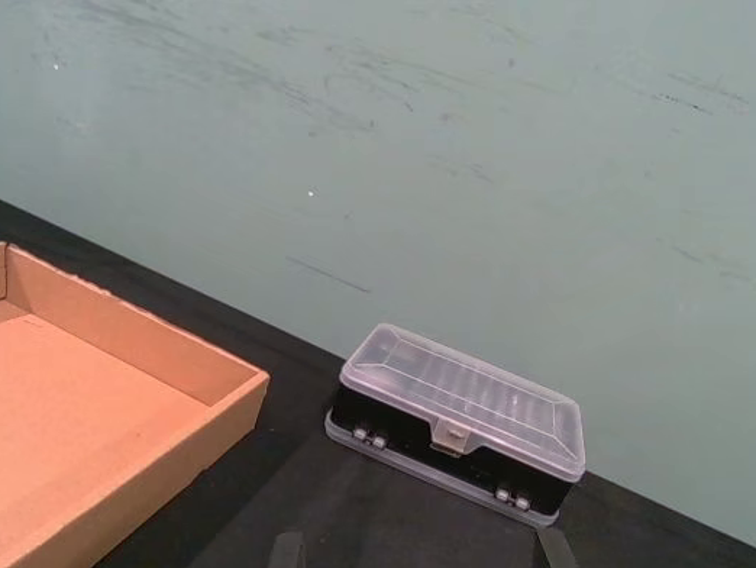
(1) Length of the box seen at (488, 435) (longest side)? Measure in metres. No need to be exact. Number only.
Solution: 0.15
(2) How far away from the viewer does the box seen at (488, 435) sit? Measure in metres. No need to be exact. Number only.
Solution: 0.33
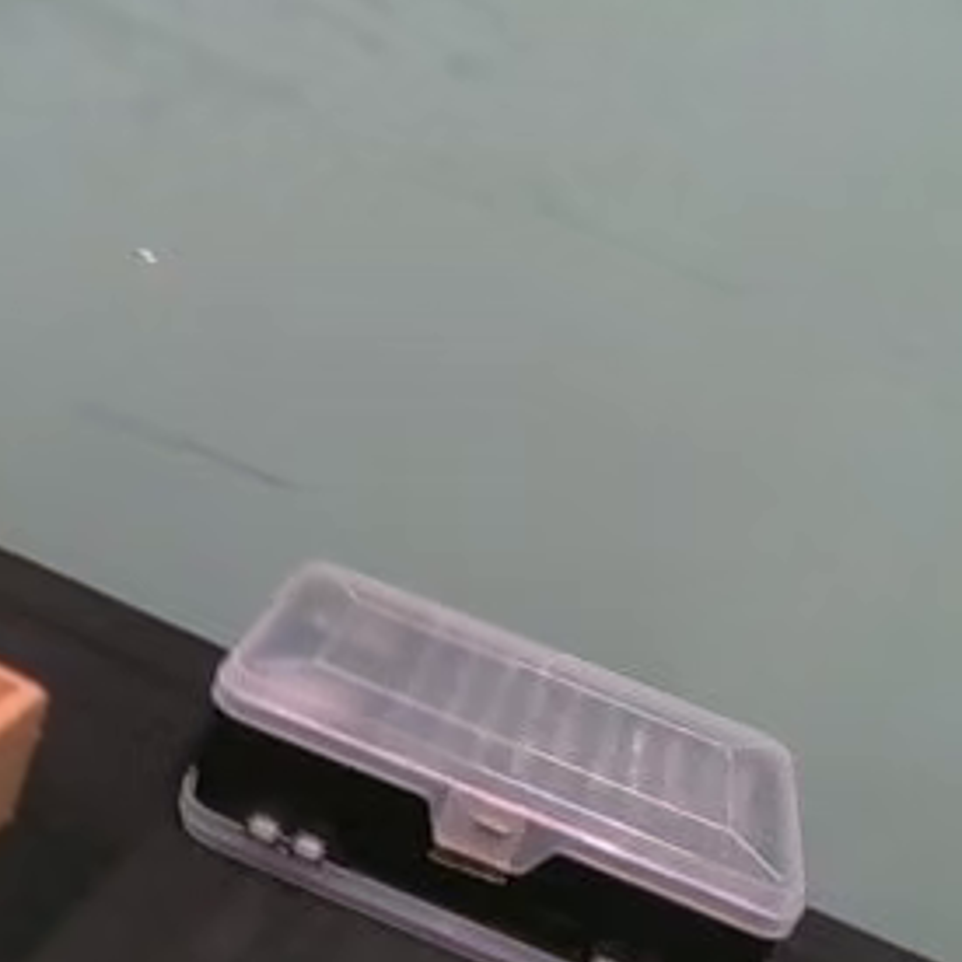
(3) How far away from the viewer does the box seen at (446, 774) sit? Measure in metres. No need to be exact. Number only.
Solution: 0.34
